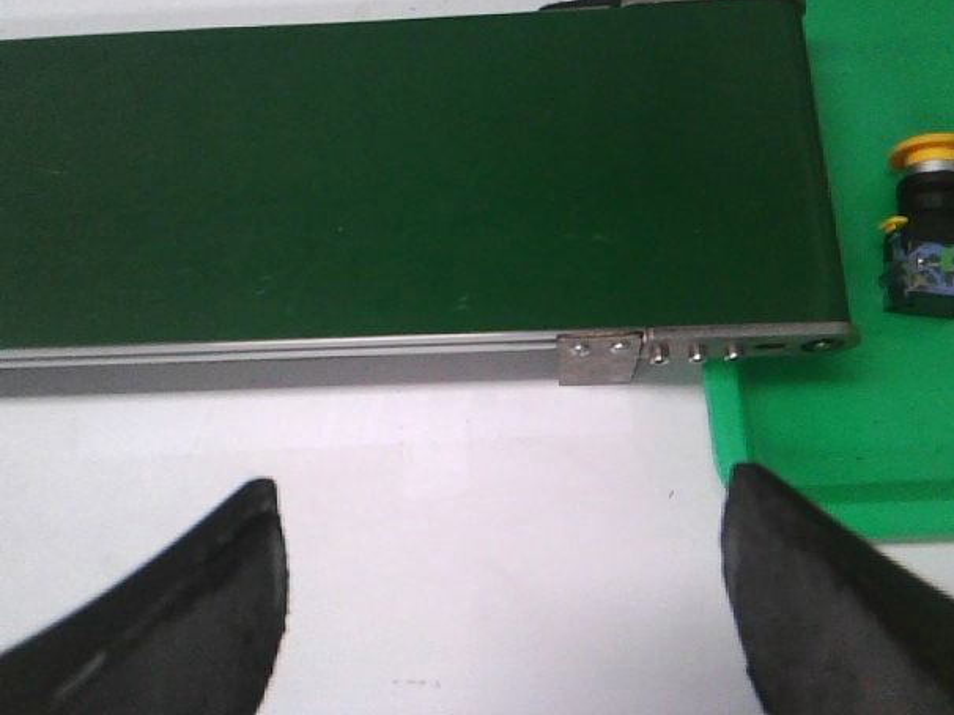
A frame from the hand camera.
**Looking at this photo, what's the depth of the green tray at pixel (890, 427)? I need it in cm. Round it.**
~34 centimetres.

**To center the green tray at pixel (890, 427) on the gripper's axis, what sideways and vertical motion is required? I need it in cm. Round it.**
Right: 17 centimetres and down: 9 centimetres.

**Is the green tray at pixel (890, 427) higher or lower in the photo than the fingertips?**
Higher.

